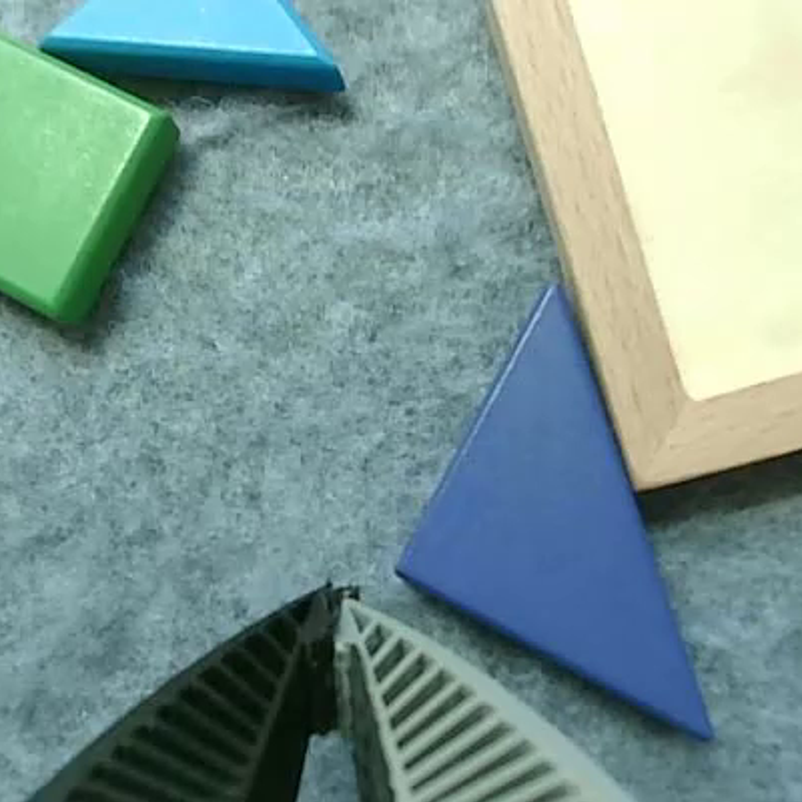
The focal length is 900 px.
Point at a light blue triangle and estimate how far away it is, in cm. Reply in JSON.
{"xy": [201, 41], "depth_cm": 13.5}
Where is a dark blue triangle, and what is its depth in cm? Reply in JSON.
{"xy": [546, 522], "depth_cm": 12.4}
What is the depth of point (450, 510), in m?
0.13
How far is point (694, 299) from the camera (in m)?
0.13
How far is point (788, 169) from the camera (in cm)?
12.8
